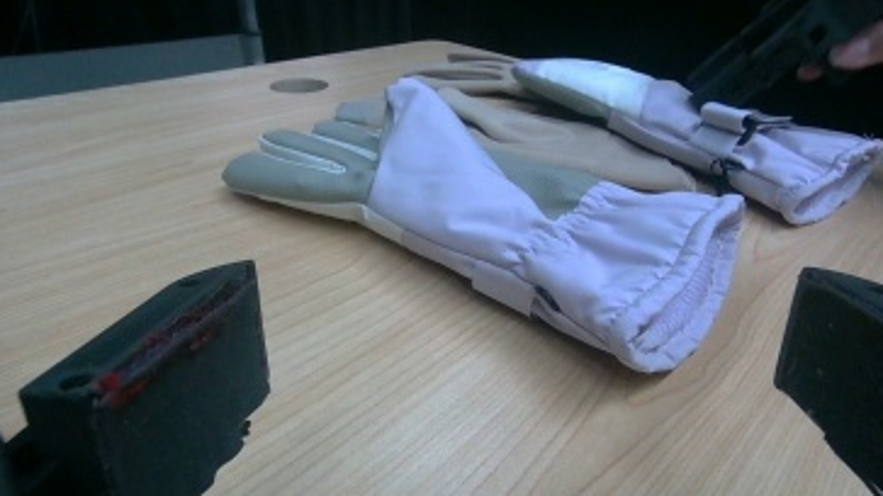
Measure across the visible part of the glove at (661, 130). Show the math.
Real span: about 20.1 cm
Endpoints: (551, 99), (859, 188)
Apparent span = sqrt((859 - 551)^2 + (188 - 99)^2) = 321 px
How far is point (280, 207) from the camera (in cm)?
27.4
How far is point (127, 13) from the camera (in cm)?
85.2
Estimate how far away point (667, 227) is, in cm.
18.7
